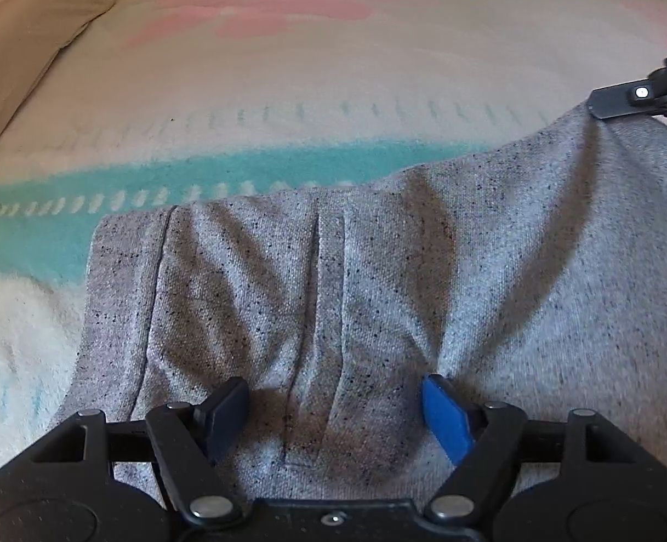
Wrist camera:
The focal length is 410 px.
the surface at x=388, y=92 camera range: 10.8 inches
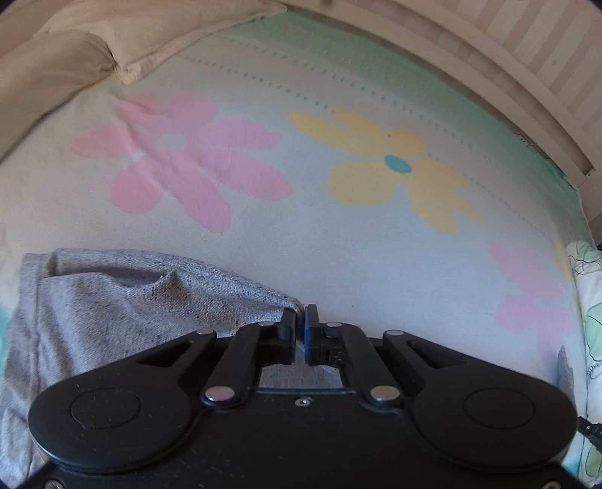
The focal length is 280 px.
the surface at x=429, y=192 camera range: 17.1 inches
